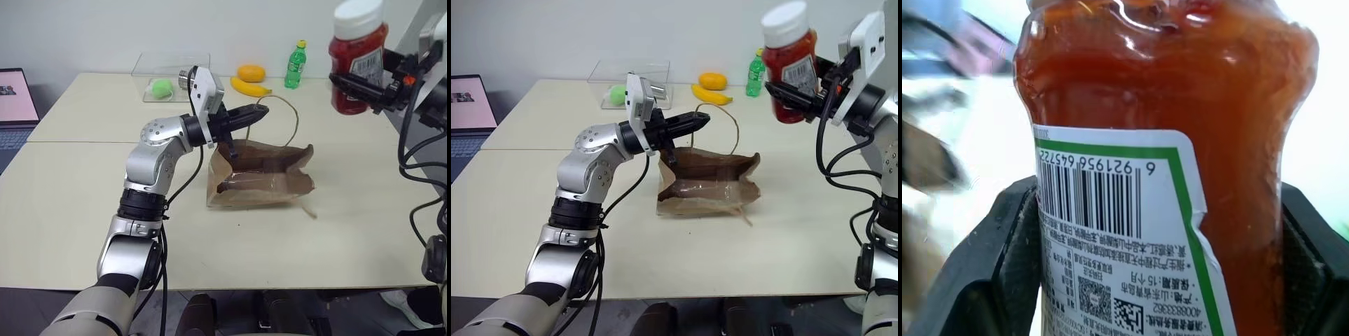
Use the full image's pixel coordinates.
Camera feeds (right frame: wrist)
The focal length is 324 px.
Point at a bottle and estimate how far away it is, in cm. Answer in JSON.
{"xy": [1163, 160], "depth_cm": 5.7}
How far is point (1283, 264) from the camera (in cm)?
6.9
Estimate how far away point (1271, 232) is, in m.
0.064
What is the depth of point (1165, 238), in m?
0.058
